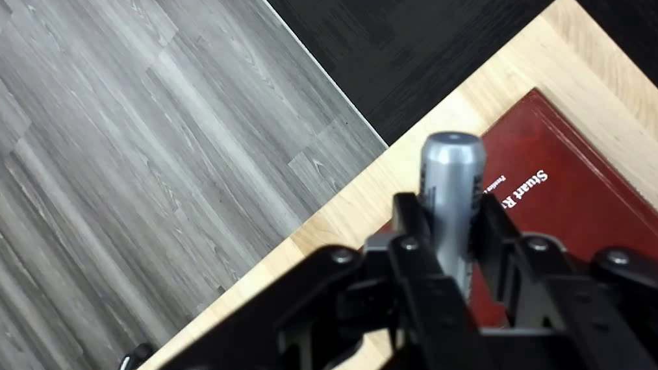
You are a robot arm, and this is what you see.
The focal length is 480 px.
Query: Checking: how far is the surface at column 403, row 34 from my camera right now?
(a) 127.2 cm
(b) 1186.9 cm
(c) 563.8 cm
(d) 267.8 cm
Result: a
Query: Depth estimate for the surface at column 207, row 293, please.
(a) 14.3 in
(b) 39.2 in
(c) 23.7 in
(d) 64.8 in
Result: d
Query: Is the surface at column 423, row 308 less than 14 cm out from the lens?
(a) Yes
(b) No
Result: a
